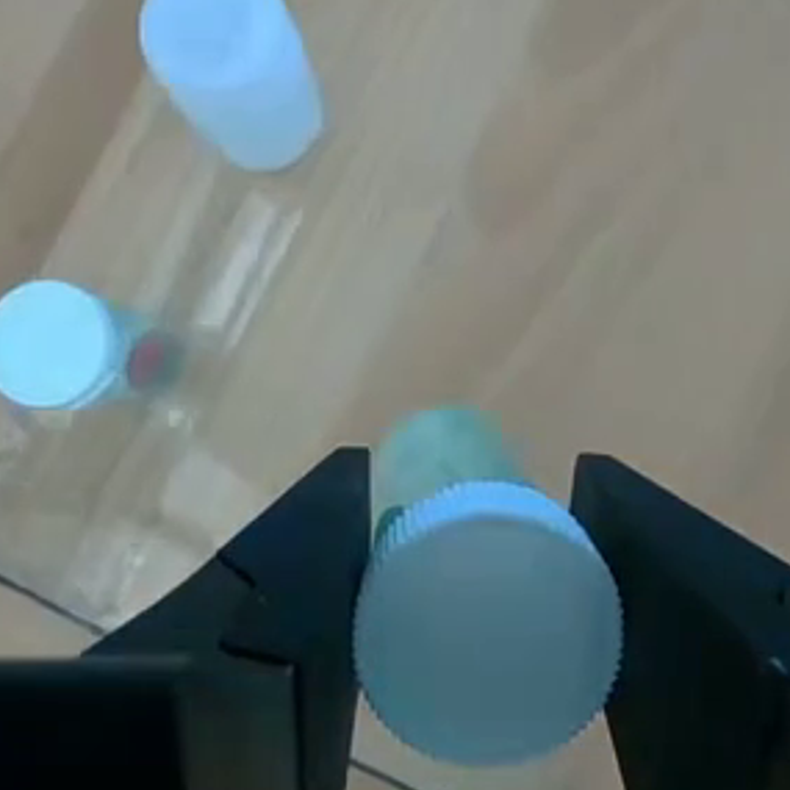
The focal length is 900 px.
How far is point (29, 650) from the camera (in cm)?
28.6
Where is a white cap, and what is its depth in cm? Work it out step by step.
Position in the image: (486, 613)
Opposite edges: (487, 483), (487, 763)
Size in the image = 763 - 483 = 280 px
Actual size ~ 2.7 cm
Depth = focal length * actual size / size in the image = 900 * 2.7 / 280 = 8.7 cm
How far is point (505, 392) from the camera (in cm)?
24.4
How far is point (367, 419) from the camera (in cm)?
24.4
